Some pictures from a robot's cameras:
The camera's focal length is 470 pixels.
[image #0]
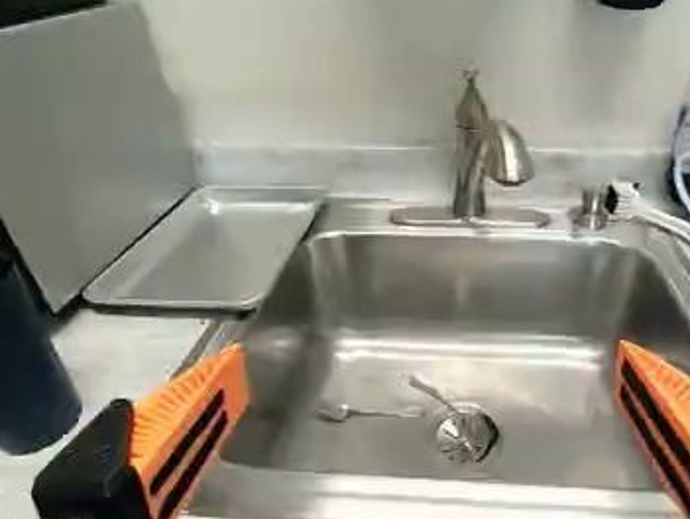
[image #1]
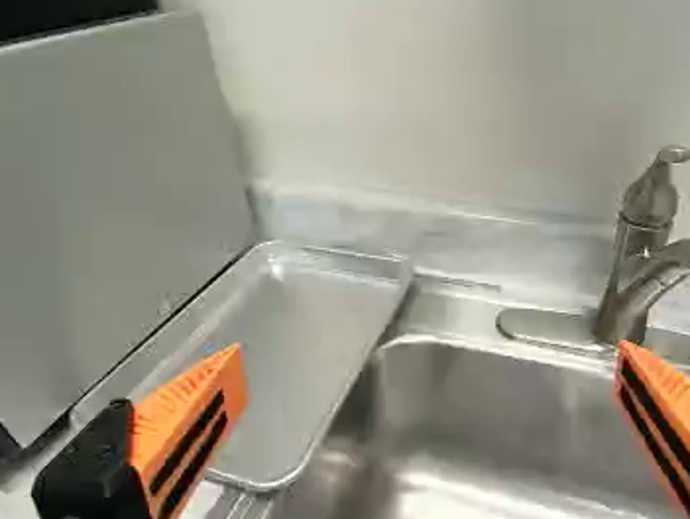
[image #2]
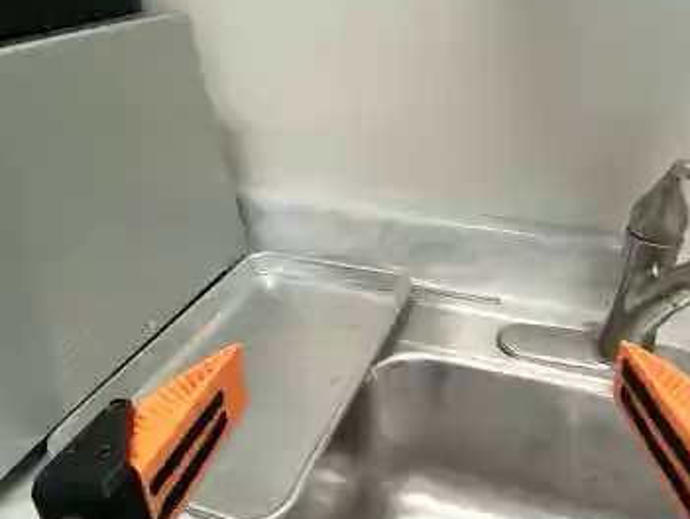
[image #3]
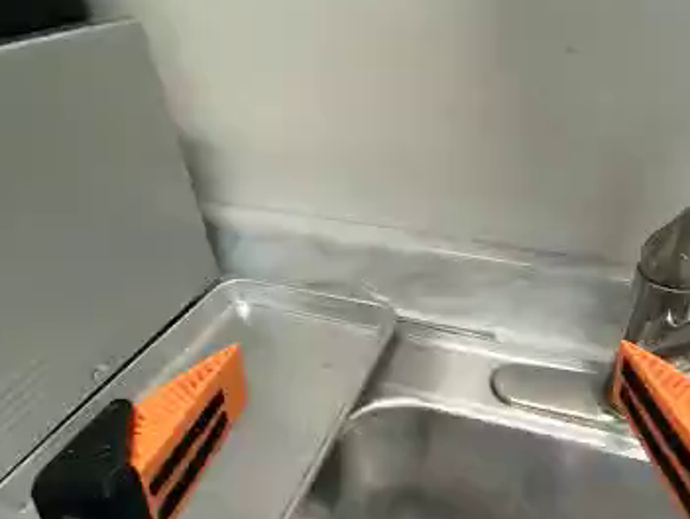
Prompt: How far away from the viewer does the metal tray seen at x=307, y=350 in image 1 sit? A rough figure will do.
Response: The estimated depth of the metal tray seen at x=307, y=350 in image 1 from the camera is 529 millimeters.

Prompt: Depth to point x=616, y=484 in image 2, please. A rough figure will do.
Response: Point x=616, y=484 in image 2 is at a depth of 468 millimeters.

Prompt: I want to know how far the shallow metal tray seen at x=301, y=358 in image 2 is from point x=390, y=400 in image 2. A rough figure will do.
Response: A straight line from the shallow metal tray seen at x=301, y=358 in image 2 to point x=390, y=400 in image 2 would be 106 millimeters long.

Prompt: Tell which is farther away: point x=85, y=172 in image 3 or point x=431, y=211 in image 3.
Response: Of point x=85, y=172 in image 3 and point x=431, y=211 in image 3, the one farther from the camera is point x=431, y=211 in image 3.

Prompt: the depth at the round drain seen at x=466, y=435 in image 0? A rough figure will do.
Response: In camera coordinates, the round drain seen at x=466, y=435 in image 0 has a depth of 666 millimeters.

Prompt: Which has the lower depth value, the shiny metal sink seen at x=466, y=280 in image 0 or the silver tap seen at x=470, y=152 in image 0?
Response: Of the shiny metal sink seen at x=466, y=280 in image 0 and the silver tap seen at x=470, y=152 in image 0, the camera is closer to the silver tap.

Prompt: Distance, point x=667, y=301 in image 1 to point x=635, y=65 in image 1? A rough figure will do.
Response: Between point x=667, y=301 in image 1 and point x=635, y=65 in image 1, the distance is 275 millimeters.

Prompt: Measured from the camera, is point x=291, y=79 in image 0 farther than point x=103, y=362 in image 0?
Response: yes

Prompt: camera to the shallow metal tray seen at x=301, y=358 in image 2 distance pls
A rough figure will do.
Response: The camera sees the shallow metal tray seen at x=301, y=358 in image 2 at a depth of 521 millimeters.

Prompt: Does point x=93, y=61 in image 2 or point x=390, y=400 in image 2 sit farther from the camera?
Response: Comparing how far point x=93, y=61 in image 2 and point x=390, y=400 in image 2 are from the camera, the farther is point x=390, y=400 in image 2.

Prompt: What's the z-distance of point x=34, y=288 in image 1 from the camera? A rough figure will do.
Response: The estimated depth of point x=34, y=288 in image 1 from the camera is 423 millimeters.

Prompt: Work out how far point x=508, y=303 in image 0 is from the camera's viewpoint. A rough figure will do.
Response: Along the camera's viewing axis, point x=508, y=303 in image 0 is 744 millimeters out.

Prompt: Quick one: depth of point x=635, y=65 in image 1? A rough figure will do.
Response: The distance from the camera to point x=635, y=65 in image 1 is 423 millimeters.

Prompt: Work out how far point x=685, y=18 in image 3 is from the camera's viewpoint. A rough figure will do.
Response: The estimated depth of point x=685, y=18 in image 3 from the camera is 320 millimeters.

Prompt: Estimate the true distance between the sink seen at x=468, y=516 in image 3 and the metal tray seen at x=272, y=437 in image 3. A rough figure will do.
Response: distance from the sink seen at x=468, y=516 in image 3 to the metal tray seen at x=272, y=437 in image 3 is roughly 229 millimeters

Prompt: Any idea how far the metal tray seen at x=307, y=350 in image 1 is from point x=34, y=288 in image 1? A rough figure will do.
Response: distance from the metal tray seen at x=307, y=350 in image 1 to point x=34, y=288 in image 1 is roughly 245 millimeters

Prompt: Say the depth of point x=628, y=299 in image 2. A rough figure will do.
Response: Seen from the camera, point x=628, y=299 in image 2 lies at a depth of 398 millimeters.

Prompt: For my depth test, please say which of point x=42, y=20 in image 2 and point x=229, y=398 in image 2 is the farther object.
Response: Of point x=42, y=20 in image 2 and point x=229, y=398 in image 2, the one with the larger depth is point x=42, y=20 in image 2.

